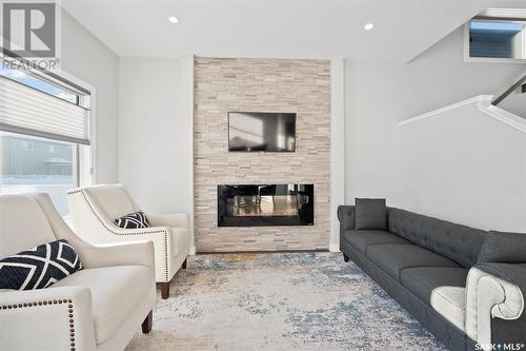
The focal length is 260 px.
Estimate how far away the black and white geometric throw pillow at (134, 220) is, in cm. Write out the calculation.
Edges: (113, 222), (147, 218)
Actual span ~ 33.6 cm
Span in the image = sqrt((147 - 113)**2 + (222 - 218)**2) = 34 px
Distance from the camera = focal length * actual span / span in the image = 260 * 33.6 / 34 = 256.9 cm
